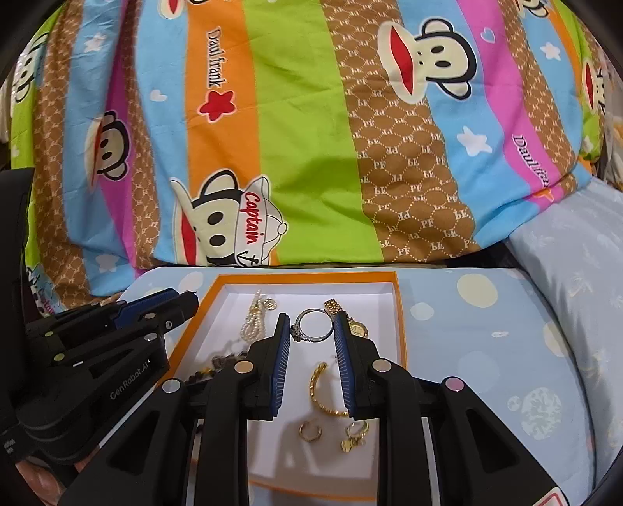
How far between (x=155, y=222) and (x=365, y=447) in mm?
506

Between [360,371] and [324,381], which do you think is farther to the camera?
[324,381]

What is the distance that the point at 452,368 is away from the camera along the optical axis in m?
0.166

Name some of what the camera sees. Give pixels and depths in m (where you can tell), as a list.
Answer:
- silver ring (312, 325)
- gold bracelet (312, 391)
- orange box (400, 311): 0.197 m

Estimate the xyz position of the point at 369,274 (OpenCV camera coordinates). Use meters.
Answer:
(0.058, 0.013, 0.243)

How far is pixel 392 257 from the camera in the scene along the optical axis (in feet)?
1.051

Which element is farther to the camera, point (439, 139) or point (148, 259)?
point (148, 259)

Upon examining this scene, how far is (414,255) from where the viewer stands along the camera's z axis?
314mm

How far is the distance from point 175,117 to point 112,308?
14.72 inches

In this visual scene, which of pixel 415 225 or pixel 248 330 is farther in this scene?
pixel 415 225

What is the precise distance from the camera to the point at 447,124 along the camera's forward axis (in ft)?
0.981

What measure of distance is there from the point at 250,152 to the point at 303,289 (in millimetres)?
236

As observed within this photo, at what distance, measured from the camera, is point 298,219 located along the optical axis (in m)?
0.368

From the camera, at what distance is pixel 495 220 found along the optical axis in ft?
0.823

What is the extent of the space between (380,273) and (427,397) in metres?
0.181

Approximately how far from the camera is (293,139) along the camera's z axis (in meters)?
0.332

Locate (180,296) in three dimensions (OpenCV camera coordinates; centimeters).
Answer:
(-8.9, 2.3, 14.5)

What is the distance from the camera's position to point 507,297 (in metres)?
0.203
